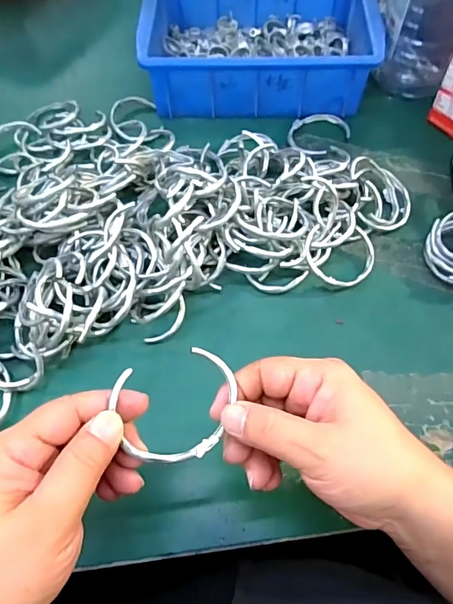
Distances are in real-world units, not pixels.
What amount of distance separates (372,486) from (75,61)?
1.904ft

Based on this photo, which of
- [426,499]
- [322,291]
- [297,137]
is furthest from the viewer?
[297,137]

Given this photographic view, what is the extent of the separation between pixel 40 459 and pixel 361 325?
261 mm

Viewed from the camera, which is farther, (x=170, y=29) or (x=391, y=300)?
(x=170, y=29)

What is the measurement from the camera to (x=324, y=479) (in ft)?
0.70

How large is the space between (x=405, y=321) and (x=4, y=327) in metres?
0.33

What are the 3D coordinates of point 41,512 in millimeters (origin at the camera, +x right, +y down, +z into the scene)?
(-76, 87, 187)

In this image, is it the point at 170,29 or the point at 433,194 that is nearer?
the point at 433,194

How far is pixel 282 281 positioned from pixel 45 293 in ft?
0.64

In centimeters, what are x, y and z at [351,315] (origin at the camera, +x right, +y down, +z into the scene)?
(10.3, 1.1, 37.6)

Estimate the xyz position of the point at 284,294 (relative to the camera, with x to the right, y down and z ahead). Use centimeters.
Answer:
(4.9, -0.7, 38.7)

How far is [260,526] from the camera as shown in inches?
12.01

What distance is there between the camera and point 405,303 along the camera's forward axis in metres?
0.38

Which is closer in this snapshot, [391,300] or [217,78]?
[391,300]

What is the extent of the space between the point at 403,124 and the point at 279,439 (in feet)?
1.34

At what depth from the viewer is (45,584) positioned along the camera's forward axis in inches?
7.35

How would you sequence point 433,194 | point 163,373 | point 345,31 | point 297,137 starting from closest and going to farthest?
point 163,373, point 433,194, point 297,137, point 345,31

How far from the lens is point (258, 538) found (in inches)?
11.81

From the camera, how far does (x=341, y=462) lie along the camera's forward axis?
0.21 meters

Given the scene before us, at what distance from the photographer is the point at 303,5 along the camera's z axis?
0.53m

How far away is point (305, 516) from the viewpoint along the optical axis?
0.31 meters

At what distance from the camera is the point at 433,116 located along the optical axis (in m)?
0.47

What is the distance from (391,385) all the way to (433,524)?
141 mm
